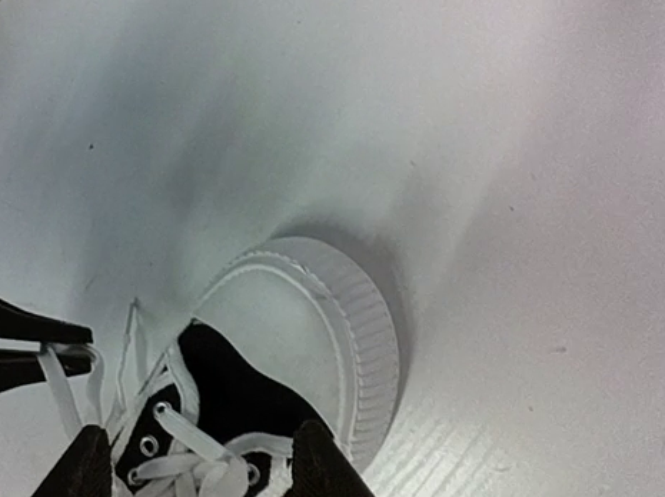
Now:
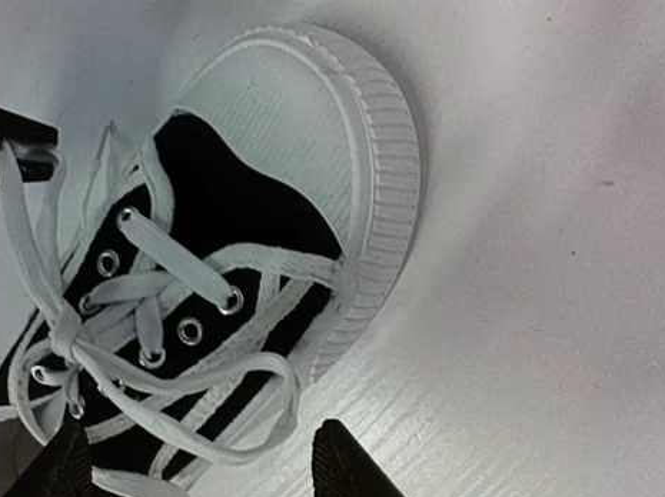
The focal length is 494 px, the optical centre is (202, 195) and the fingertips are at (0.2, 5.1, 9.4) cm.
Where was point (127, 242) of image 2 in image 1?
[164, 430]
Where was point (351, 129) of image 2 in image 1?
[337, 345]
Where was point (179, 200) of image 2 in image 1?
[203, 396]
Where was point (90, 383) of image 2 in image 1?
out of view
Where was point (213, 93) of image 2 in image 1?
[225, 308]
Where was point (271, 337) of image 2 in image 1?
out of view
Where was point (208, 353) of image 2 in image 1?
out of view
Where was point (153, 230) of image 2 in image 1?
[184, 423]
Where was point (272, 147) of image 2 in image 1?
[276, 357]
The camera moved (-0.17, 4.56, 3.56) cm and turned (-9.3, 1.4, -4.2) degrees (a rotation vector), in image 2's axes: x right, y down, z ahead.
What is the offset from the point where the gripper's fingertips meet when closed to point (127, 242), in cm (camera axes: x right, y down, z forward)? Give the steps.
Same point in image 1: (164, 430)
Lens distortion: too large to triangulate
Estimated depth ≈ 15.5 cm
Right of the camera = (x - centre x) · depth / focal length = (127 - 202) · 15.5 / 494 = -2.4 cm
Down from the camera = (y - centre y) · depth / focal length = (242 - 195) · 15.5 / 494 = 1.5 cm
Offset = (right, down, depth) - fingertips = (-2.4, 1.5, 15.5) - (0.2, 5.1, 9.4) = (-2.6, -3.6, 6.1) cm
Is that point where the fingertips would close? no
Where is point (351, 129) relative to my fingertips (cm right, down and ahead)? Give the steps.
Same point in image 1: (337, 345)
Lens distortion: too large to triangulate
Estimated depth ≈ 12.9 cm
Right of the camera = (x - centre x) · depth / focal length = (351 - 202) · 12.9 / 494 = 3.9 cm
Down from the camera = (y - centre y) · depth / focal length = (129 - 195) · 12.9 / 494 = -1.7 cm
Offset = (right, down, depth) - fingertips = (3.9, -1.7, 12.9) - (0.2, 5.1, 9.4) = (3.7, -6.8, 3.5) cm
Is that point where the fingertips would close? no
